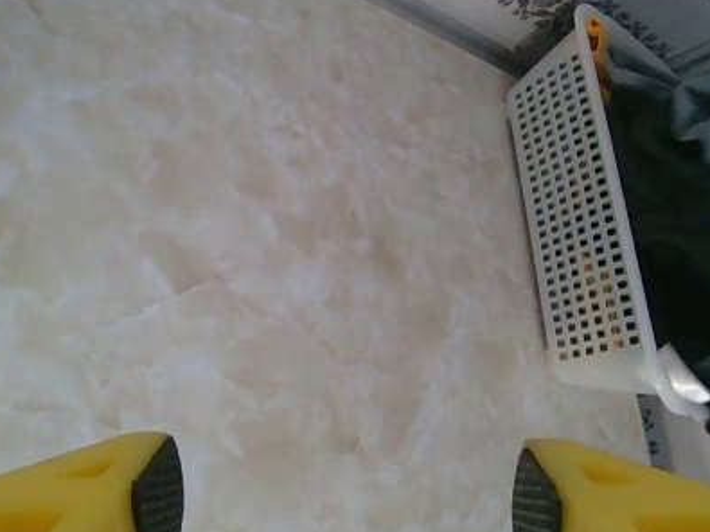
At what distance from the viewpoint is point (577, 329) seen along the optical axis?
22.43 inches

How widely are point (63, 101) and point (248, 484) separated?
21.9 centimetres

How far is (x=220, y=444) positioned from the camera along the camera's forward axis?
14.50 inches

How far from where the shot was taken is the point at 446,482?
1.575 feet

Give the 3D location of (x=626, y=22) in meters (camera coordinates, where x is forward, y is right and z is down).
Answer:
(0.693, 0.272, -0.244)

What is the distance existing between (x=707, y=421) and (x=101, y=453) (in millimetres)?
529

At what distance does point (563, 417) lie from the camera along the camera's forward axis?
597mm

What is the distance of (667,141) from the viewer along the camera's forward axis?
0.57 meters

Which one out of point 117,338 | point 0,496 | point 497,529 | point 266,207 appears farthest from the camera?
point 497,529

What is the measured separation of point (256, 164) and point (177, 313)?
0.11m

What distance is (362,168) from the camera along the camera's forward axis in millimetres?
502

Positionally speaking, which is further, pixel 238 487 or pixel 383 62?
pixel 383 62

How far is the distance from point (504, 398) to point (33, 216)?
36.6 cm

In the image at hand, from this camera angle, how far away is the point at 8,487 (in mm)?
76

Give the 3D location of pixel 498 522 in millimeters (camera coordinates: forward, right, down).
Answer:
(507, 100, 178)

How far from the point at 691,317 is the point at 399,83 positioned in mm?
282

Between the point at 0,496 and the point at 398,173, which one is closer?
the point at 0,496

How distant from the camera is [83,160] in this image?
1.155 feet

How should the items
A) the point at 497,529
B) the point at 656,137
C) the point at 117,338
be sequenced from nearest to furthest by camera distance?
the point at 117,338 → the point at 497,529 → the point at 656,137

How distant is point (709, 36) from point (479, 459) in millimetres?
526

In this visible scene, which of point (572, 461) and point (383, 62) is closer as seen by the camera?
point (572, 461)

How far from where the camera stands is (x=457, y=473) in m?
0.49

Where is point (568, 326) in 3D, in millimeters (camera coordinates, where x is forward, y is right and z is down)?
(579, 173, 48)
